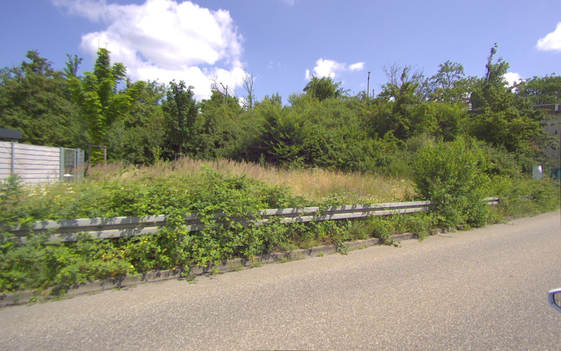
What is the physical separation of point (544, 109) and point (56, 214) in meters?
34.8

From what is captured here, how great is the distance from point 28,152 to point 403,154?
20705 mm

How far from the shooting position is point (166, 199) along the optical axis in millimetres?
5344

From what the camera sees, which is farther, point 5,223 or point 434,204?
point 434,204

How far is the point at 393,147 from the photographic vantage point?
20845mm

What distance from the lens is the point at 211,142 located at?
21.7 m

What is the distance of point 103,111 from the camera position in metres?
10.7

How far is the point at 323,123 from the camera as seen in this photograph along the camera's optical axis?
83.2 ft

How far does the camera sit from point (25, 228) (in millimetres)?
3795

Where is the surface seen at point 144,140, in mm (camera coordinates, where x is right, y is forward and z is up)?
(-10303, 21467, 2646)

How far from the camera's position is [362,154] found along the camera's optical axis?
65.4ft

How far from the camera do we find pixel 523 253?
19.5 ft

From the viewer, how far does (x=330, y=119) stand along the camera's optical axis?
82.0 ft

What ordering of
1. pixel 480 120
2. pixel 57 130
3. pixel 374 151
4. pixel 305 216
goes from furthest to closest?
1. pixel 57 130
2. pixel 480 120
3. pixel 374 151
4. pixel 305 216

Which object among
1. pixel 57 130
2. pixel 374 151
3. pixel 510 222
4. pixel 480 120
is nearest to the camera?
pixel 510 222

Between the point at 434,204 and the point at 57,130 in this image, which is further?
the point at 57,130

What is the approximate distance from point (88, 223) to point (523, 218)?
1412 cm

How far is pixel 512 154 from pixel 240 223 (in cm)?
2169

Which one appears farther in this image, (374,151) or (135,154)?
(135,154)

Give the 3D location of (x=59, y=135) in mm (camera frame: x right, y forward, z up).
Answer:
(-20591, 26573, 3696)

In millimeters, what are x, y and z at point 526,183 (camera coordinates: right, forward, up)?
(12056, 14195, -291)

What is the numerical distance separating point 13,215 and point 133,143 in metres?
21.4

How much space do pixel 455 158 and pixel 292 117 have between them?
12.4 m
